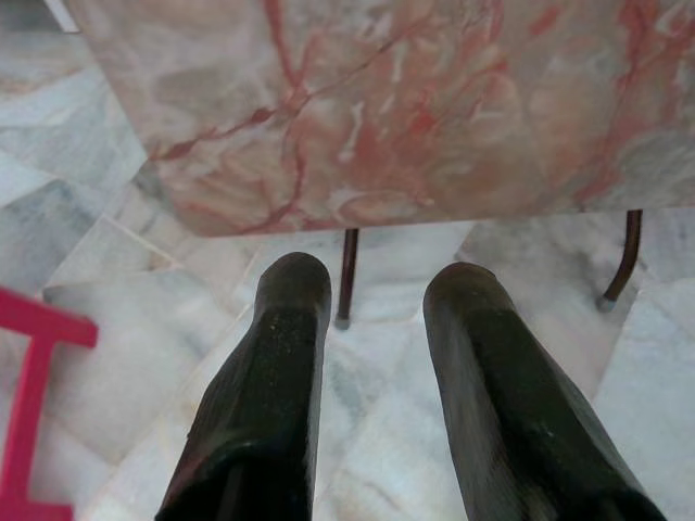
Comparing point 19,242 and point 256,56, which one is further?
point 19,242

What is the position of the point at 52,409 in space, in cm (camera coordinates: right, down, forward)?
(-46.8, 23.4, 68.9)

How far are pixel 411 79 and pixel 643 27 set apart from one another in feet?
0.60

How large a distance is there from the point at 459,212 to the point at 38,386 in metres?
0.61

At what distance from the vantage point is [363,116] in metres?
0.39

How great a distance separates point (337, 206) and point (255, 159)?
0.374 feet

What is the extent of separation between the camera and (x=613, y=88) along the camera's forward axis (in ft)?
1.28

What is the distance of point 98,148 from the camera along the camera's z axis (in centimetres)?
89.5

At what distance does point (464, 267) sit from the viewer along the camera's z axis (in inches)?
4.07

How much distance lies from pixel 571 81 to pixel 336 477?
585 millimetres

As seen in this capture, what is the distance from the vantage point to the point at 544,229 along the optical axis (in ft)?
2.78

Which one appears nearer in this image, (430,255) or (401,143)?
(401,143)

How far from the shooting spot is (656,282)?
0.80 m

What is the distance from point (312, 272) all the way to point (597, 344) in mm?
786

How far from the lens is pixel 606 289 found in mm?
790

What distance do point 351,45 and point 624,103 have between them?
0.27 meters

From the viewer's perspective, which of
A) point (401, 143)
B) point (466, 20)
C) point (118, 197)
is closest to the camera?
point (466, 20)

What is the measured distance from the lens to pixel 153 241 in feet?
2.68

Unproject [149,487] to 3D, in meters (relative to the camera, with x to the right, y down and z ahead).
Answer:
(-0.295, 0.333, 0.642)

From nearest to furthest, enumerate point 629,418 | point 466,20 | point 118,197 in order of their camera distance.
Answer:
point 466,20
point 629,418
point 118,197

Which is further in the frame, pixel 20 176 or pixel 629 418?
pixel 20 176

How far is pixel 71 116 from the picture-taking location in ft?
3.04

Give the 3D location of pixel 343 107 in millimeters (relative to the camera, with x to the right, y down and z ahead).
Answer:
(-5, -133, 378)
